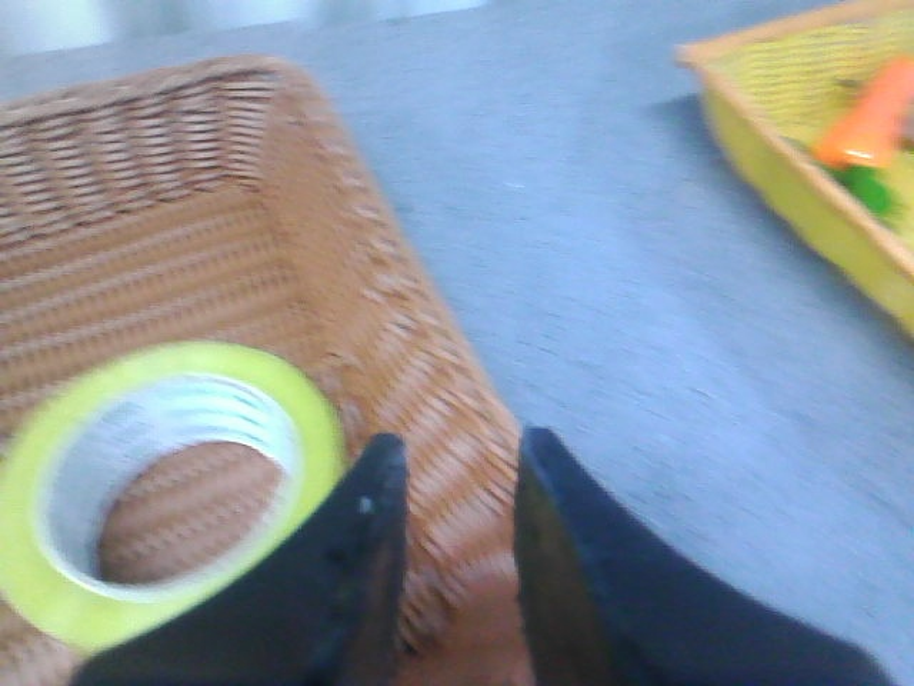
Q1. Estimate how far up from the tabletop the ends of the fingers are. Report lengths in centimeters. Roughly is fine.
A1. 18 cm

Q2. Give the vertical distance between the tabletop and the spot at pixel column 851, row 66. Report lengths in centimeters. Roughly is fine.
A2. 4 cm

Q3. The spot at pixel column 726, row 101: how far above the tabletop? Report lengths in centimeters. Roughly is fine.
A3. 6 cm

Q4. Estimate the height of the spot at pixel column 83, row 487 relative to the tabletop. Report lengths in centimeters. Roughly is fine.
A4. 5 cm

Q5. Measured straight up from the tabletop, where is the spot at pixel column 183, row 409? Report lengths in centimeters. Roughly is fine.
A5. 5 cm

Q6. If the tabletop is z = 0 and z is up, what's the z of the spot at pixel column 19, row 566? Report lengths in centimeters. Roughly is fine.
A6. 6 cm

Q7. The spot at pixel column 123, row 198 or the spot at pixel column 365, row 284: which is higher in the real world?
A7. the spot at pixel column 365, row 284

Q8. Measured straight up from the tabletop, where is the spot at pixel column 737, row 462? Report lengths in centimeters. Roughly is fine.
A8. 0 cm

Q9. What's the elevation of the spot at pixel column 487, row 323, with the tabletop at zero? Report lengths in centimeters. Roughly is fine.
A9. 0 cm

